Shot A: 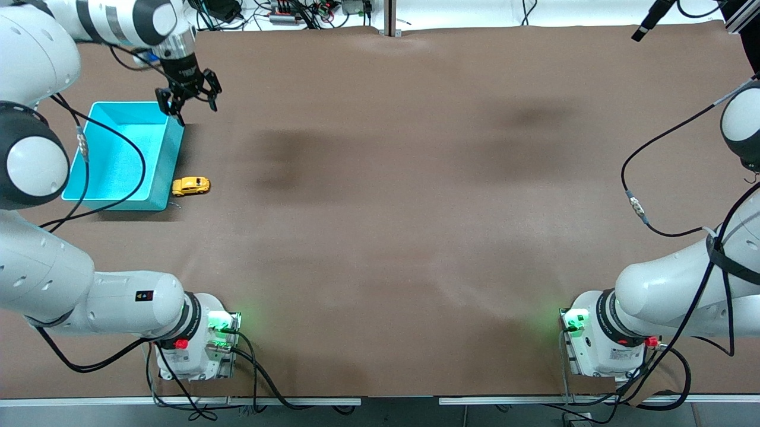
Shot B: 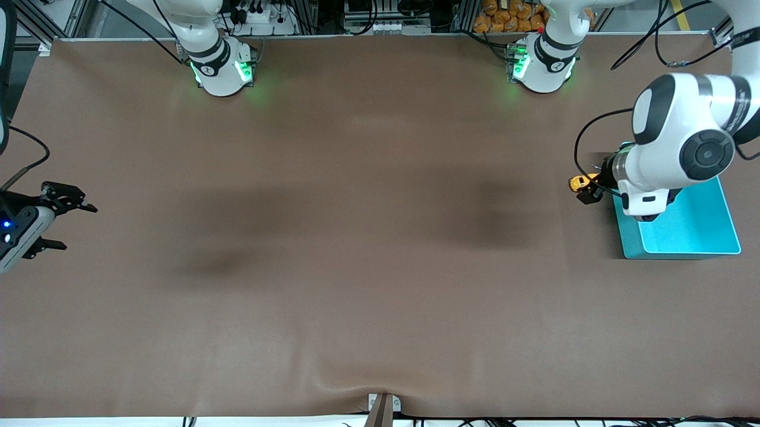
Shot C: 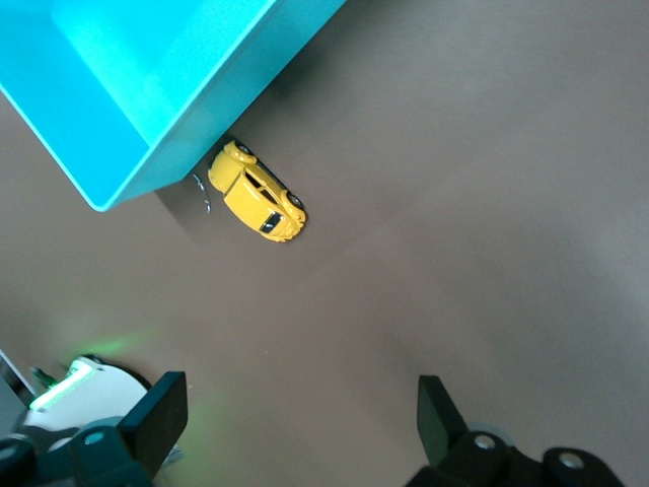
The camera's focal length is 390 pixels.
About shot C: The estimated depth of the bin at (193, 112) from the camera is 29 cm.
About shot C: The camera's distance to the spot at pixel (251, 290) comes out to 43 cm.
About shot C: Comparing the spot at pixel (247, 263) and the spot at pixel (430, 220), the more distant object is the spot at pixel (247, 263).
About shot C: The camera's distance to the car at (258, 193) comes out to 35 cm.
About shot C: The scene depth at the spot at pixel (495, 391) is 37 cm.
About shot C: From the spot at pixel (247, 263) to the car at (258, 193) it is 10 cm.
